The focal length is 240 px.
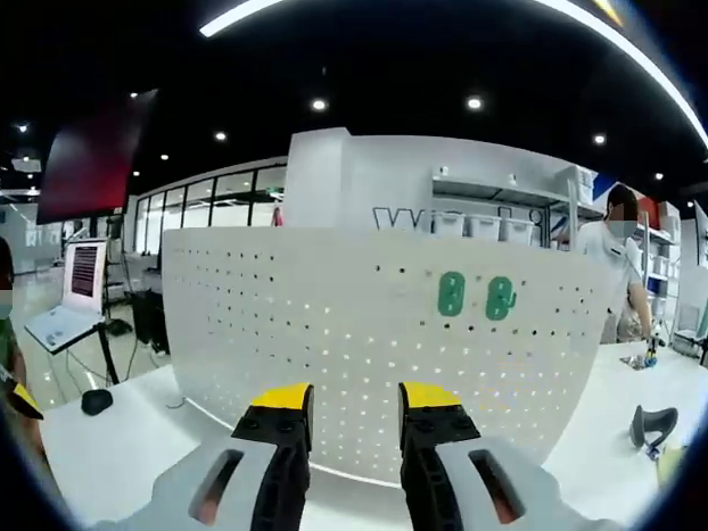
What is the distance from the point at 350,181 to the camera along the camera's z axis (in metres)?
2.780

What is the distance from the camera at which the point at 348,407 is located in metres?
0.265

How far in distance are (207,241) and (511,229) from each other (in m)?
2.198

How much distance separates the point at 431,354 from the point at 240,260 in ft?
0.867

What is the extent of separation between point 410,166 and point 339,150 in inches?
33.06

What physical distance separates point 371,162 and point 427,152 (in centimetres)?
68.3

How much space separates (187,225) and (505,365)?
565.1cm

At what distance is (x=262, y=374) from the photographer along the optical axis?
301 mm

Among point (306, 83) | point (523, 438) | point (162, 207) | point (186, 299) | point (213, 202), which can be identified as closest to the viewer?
point (523, 438)

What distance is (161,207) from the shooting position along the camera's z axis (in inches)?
172.91

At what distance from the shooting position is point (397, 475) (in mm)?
250

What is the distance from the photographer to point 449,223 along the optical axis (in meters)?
2.017

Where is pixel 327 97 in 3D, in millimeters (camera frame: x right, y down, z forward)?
(-333, -2090, 2438)

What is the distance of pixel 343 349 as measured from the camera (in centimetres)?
26.2

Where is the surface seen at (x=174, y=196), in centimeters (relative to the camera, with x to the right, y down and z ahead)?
(-422.6, -167.1, 435.4)

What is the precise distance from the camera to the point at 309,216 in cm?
266.4

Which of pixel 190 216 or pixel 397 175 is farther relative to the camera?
pixel 190 216

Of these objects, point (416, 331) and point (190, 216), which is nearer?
point (416, 331)

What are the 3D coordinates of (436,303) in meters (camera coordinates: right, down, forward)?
(0.083, 0.038, 0.231)

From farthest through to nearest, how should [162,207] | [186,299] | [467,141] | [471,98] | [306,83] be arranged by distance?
[162,207], [467,141], [306,83], [471,98], [186,299]

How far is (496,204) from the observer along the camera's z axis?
2.345 m

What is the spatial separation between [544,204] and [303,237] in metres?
2.824

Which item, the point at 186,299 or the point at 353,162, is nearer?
the point at 186,299
